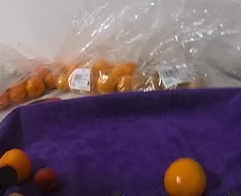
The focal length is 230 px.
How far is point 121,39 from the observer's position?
0.378 meters

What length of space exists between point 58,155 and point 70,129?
0.156ft

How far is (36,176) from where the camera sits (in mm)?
209

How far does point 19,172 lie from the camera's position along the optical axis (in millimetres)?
216

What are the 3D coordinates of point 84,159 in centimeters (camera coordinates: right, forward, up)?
(-4.1, 23.9, -6.5)

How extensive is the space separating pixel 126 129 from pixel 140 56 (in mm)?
150

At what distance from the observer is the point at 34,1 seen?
455 millimetres

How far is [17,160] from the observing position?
220 mm

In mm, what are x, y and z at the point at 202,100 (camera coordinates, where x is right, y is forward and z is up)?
(98, 262, -2)

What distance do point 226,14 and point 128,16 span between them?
0.169 meters

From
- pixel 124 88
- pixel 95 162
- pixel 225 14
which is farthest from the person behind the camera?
pixel 124 88

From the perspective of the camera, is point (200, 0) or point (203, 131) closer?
point (203, 131)

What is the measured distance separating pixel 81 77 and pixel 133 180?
238 millimetres

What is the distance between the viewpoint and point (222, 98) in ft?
0.829

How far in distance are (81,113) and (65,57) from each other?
0.175 m

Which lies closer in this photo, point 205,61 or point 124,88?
point 205,61

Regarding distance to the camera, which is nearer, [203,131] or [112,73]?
[203,131]

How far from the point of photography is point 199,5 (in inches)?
11.11

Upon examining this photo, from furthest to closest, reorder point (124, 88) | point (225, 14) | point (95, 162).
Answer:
1. point (124, 88)
2. point (225, 14)
3. point (95, 162)

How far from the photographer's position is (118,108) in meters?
0.290

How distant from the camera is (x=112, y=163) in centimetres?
22.4

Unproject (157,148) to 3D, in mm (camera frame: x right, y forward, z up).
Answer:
(38, 230, -53)

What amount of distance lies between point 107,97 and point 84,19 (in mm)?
173
